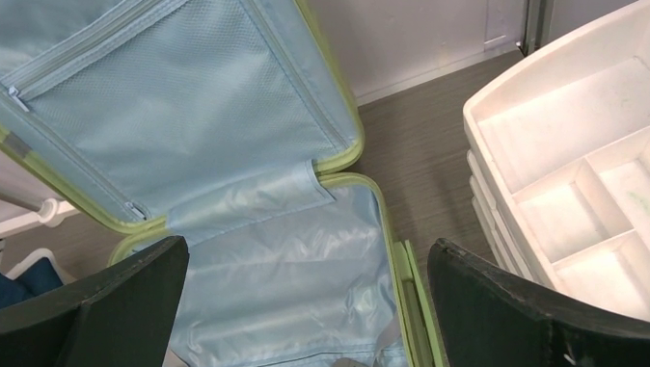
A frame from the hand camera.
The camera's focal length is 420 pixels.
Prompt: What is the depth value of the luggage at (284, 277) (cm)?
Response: 62.4

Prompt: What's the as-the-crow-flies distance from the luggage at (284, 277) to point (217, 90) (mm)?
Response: 295

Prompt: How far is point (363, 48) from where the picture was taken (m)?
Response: 0.654

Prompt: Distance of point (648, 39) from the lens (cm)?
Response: 34.7

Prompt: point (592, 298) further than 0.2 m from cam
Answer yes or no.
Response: Yes

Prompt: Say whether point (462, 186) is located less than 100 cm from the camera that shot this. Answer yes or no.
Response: Yes

